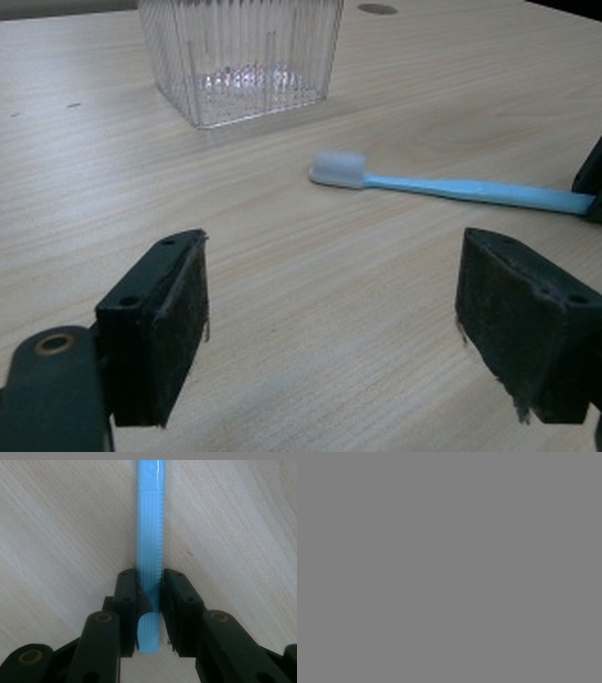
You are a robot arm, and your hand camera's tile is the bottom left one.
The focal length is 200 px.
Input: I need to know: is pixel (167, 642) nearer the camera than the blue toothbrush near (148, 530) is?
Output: no
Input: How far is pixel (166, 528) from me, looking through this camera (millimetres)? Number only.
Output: 103
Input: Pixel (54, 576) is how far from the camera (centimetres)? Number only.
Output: 11.2
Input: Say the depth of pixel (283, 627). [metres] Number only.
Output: 0.118
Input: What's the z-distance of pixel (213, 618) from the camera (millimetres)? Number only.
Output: 69
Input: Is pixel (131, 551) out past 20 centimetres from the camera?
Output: no
